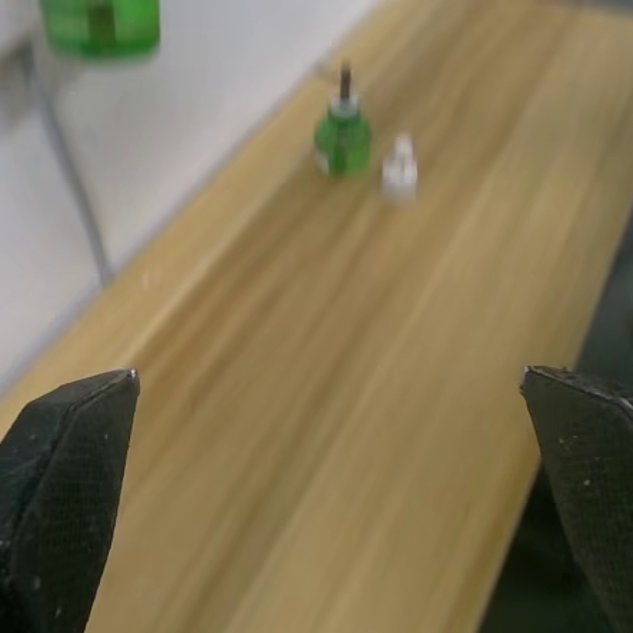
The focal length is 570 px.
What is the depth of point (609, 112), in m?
0.49
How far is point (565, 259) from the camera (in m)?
0.40
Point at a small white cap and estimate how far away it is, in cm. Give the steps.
Position in the image: (399, 167)
Edge pixels: (382, 167), (417, 167)
Size in pixels = 417 − 382 = 35 px
Real size ≈ 2.8 cm
Distance from the camera = focal length × real size ÷ size in pixels = 570 × 2.8 ÷ 35 = 45.6 cm
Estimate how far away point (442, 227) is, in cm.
42.7
